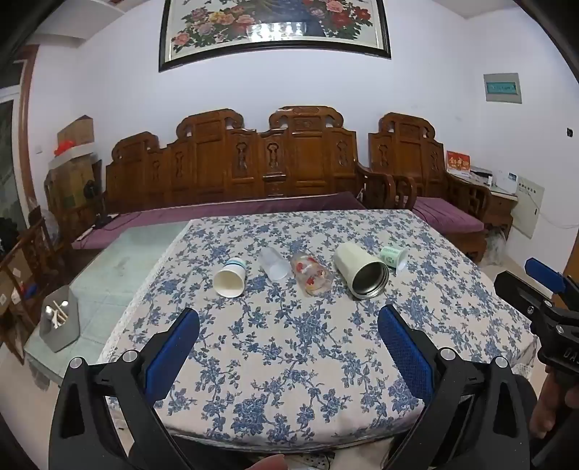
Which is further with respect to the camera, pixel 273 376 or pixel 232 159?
pixel 232 159

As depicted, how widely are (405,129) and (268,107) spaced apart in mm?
1048

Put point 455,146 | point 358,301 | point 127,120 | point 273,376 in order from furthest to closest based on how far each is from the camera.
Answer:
point 455,146 > point 127,120 > point 358,301 > point 273,376

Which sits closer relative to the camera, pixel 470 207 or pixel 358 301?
pixel 358 301

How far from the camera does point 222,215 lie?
1248 mm

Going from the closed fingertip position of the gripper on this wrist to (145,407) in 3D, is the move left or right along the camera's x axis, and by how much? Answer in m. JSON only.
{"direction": "left", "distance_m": 0.042}

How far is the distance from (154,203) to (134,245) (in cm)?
97.3

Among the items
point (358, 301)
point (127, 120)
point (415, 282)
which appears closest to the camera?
point (358, 301)

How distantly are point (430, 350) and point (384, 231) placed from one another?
0.726 metres

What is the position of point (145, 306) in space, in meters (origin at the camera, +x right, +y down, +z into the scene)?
(-0.343, 0.144, 0.436)

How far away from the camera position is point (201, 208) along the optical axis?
54.35 inches

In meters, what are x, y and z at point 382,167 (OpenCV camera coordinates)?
(0.694, -0.583, 1.480)

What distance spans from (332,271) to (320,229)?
247mm

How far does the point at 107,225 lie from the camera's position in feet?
4.098

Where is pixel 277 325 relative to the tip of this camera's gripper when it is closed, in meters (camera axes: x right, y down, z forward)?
(-0.022, 0.115, 0.272)

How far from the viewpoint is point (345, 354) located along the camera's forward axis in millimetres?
334

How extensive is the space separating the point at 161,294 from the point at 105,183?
5.983 feet

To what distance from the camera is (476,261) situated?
113.1cm

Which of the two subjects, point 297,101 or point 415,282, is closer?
point 415,282

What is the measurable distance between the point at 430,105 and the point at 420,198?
0.855m

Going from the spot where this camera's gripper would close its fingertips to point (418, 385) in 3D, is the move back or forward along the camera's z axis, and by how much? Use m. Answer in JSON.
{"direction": "back", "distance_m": 0.069}

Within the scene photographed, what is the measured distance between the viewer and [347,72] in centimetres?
122.7

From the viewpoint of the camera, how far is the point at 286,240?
699 millimetres

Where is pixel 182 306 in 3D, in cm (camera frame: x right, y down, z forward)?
(-23.8, 13.4, 44.2)

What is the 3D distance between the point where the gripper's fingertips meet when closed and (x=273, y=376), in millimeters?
244

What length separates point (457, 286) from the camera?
0.447 metres

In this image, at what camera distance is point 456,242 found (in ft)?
3.436
